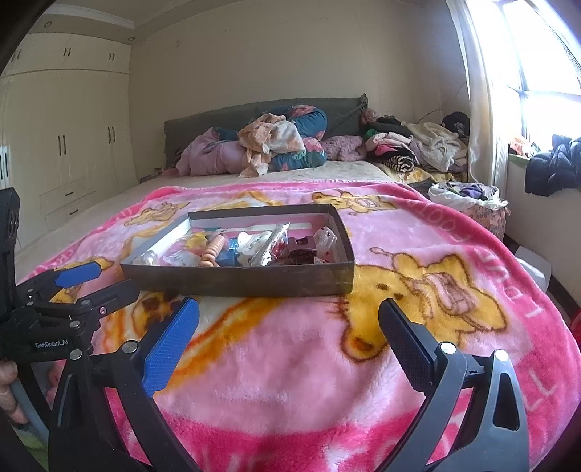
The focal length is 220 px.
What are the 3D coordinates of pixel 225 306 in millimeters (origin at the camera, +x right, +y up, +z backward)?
(-69, -74, -229)

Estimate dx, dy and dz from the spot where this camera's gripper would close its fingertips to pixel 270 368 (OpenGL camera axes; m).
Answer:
(-0.016, -0.070, -0.031)

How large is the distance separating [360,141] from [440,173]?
693 mm

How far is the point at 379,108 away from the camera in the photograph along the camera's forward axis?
1911 millimetres

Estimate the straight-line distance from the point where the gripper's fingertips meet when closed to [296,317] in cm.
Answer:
8.9

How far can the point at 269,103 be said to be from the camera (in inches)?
76.81

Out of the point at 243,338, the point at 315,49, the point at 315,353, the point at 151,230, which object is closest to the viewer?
the point at 315,353

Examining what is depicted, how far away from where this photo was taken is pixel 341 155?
1580mm

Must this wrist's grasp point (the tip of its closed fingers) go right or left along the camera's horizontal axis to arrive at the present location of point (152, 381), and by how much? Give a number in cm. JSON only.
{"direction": "left", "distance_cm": 4.9}

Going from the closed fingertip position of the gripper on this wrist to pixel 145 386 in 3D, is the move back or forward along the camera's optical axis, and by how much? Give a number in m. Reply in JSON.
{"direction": "back", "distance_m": 0.080}

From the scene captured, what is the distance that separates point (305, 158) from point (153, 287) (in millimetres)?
1169

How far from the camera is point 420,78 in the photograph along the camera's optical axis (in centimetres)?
166.3

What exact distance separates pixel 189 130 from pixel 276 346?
8.049ft

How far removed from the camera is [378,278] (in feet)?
0.824

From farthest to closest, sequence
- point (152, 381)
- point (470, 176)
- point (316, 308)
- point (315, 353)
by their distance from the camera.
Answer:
point (470, 176), point (316, 308), point (315, 353), point (152, 381)

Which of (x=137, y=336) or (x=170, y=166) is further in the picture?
(x=170, y=166)

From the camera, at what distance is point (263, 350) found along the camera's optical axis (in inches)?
6.98

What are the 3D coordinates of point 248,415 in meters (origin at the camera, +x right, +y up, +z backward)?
(-0.029, -0.127, -0.121)

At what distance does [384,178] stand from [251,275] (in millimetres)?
894

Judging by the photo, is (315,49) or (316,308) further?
(315,49)

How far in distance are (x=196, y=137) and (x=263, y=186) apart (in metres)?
1.569

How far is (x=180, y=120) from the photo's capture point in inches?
80.40

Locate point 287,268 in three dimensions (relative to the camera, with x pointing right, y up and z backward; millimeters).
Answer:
(-2, -30, -219)

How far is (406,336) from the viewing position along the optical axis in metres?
0.076

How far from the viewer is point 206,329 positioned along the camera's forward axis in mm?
201

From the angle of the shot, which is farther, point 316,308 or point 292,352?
point 316,308

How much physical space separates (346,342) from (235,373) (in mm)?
99
